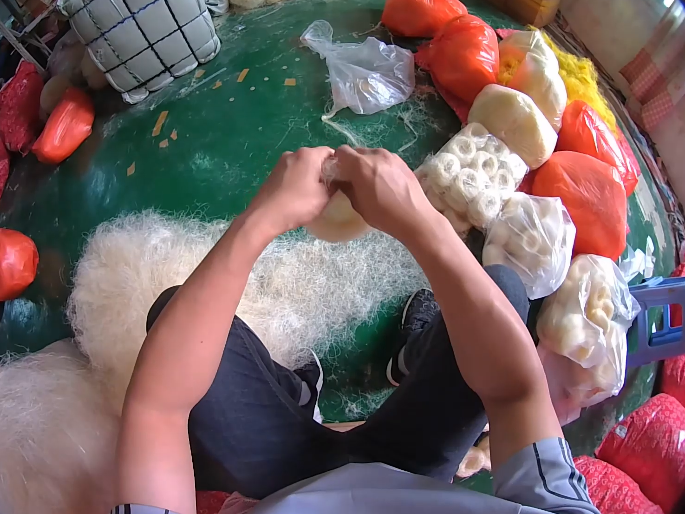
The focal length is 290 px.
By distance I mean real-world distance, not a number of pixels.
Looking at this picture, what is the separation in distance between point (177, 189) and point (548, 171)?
137.4 centimetres

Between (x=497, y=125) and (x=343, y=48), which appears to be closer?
(x=497, y=125)

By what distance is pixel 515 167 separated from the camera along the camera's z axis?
29.98 inches

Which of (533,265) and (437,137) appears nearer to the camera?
(533,265)

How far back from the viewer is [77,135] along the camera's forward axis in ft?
2.92

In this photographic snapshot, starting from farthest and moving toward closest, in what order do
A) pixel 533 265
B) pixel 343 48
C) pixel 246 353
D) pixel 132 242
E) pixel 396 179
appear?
pixel 343 48
pixel 533 265
pixel 132 242
pixel 246 353
pixel 396 179

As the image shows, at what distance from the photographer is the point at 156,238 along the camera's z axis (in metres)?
0.63

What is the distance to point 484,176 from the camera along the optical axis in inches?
29.70

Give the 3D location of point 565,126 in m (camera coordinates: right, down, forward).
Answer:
(0.932, -0.518, 0.810)

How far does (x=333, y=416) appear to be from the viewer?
30.06 inches

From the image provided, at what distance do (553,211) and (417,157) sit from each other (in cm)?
51.4

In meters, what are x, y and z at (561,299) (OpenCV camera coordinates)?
(0.694, 0.135, 0.693)

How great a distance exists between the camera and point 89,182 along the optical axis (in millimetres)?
905

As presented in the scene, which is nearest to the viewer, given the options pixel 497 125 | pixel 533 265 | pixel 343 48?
pixel 533 265

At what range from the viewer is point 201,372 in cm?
25.8

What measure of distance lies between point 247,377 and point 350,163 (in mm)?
297

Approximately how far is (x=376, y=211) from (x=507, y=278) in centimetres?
21.2

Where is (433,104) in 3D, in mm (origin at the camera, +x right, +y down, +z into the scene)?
(384, -617, 1002)

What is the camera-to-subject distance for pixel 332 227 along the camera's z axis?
37.6 cm

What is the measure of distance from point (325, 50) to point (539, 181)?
104.3 centimetres

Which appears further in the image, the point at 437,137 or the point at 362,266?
the point at 437,137

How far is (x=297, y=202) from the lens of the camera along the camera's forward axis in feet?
0.93

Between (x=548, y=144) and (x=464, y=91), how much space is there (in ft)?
1.23
